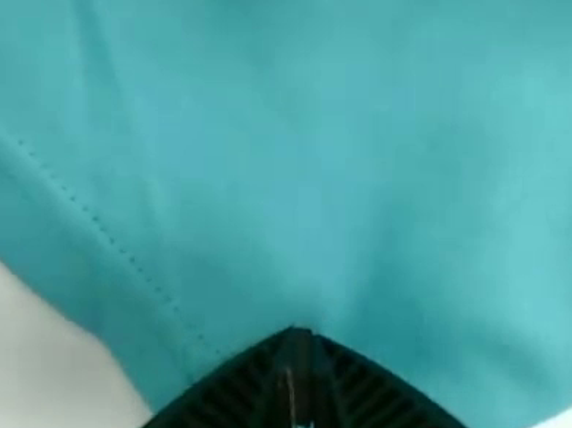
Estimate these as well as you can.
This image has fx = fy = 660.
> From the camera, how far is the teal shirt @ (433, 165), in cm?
11.9 cm.
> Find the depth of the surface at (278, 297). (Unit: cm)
12.7 cm.
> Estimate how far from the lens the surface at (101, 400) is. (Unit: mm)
137 mm.
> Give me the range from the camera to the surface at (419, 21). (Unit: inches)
4.4 in.
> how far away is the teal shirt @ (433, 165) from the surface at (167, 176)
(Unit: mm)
48 mm.
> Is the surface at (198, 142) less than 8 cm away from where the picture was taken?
Nope.
